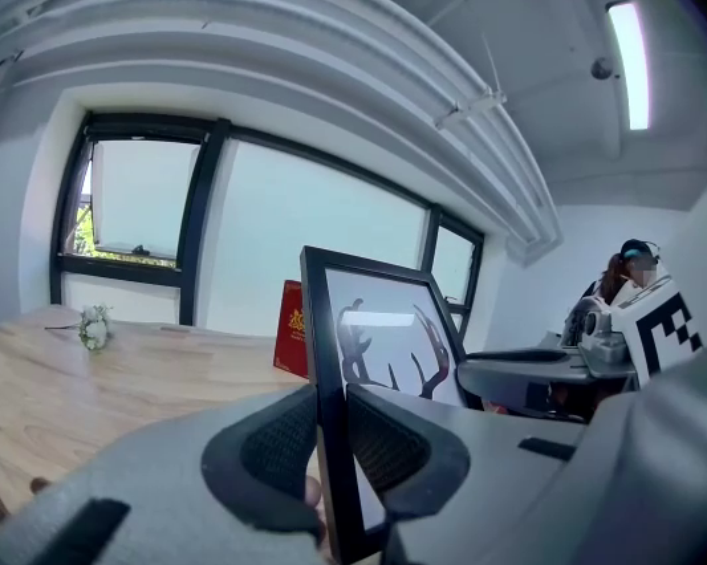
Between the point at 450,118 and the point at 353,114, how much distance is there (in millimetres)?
517

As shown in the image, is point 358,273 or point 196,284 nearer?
point 358,273

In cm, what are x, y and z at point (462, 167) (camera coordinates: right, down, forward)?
(83.0, -85.3, 131.7)

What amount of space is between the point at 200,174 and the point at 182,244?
1.233 feet

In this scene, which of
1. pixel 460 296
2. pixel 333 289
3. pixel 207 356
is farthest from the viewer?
pixel 460 296

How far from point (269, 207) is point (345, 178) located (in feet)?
1.796

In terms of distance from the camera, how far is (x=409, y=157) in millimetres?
1095

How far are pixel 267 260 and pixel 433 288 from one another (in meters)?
1.082

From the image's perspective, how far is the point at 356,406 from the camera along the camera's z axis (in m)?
0.089

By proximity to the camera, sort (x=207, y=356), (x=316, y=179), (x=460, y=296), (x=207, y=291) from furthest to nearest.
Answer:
1. (x=460, y=296)
2. (x=316, y=179)
3. (x=207, y=291)
4. (x=207, y=356)

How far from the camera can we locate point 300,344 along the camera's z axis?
534 millimetres

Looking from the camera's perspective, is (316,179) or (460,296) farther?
(460,296)

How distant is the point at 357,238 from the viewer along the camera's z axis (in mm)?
1369

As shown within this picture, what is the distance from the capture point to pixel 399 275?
0.171 m

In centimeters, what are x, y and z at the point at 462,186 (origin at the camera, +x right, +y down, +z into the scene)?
(85.1, -73.7, 139.4)

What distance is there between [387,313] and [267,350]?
0.627 meters

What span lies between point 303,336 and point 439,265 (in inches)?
63.42

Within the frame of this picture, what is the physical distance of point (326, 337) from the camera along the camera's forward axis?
0.379 ft

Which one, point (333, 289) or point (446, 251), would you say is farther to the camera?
point (446, 251)

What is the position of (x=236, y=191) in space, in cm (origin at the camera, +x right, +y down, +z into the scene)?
(-64.3, -52.0, 95.3)

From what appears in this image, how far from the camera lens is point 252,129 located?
0.877m

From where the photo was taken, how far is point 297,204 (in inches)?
44.68

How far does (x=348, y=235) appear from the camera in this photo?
4.368ft
